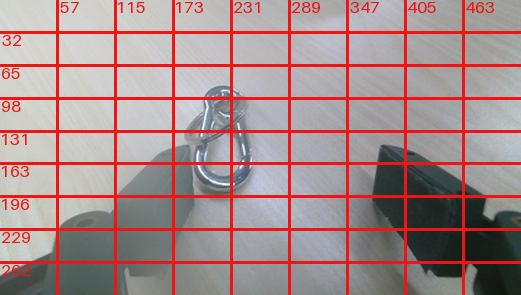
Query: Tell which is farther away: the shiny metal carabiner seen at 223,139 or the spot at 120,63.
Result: The spot at 120,63
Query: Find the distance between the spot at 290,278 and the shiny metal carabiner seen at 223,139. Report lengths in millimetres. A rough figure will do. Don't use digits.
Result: Sixty-two millimetres
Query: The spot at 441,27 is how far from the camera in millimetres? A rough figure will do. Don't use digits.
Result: One hundred fifty-six millimetres
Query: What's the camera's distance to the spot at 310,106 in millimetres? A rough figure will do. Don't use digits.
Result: One hundred twenty-eight millimetres
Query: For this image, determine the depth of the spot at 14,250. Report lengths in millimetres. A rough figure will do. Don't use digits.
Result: Ninety-eight millimetres
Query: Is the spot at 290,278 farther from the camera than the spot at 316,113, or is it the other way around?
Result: The spot at 316,113
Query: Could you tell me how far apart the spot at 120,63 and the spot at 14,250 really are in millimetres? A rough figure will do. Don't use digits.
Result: Ninety-seven millimetres
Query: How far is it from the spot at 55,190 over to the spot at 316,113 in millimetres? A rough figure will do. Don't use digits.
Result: One hundred seventeen millimetres
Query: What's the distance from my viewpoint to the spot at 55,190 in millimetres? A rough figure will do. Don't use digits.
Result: One hundred nine millimetres
